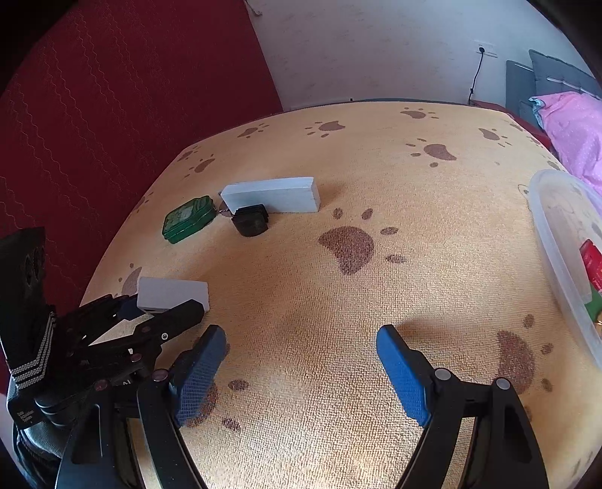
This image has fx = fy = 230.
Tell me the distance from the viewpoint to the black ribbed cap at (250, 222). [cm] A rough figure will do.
~19 centimeters

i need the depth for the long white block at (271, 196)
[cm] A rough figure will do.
~19 centimeters

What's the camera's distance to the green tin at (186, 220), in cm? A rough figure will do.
~22 centimeters

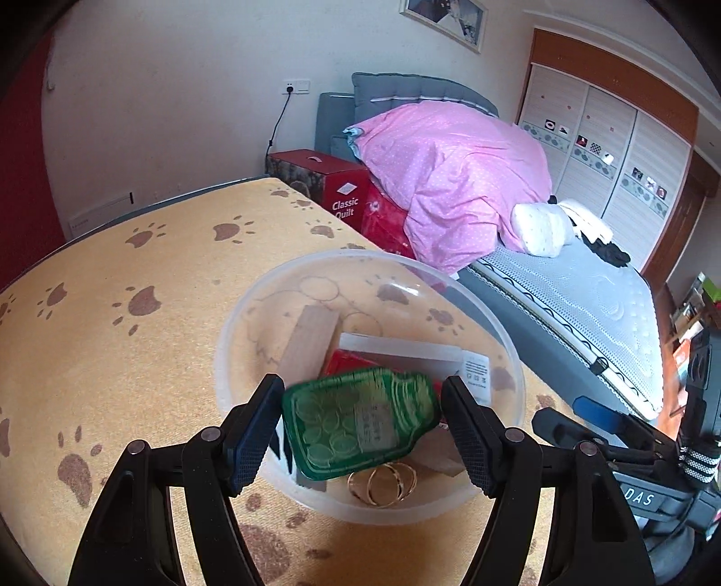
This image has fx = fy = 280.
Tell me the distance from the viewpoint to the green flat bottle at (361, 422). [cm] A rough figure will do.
~10 centimeters

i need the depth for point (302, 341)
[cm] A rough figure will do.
~20 centimeters

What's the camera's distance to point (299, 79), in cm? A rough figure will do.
~113 centimeters

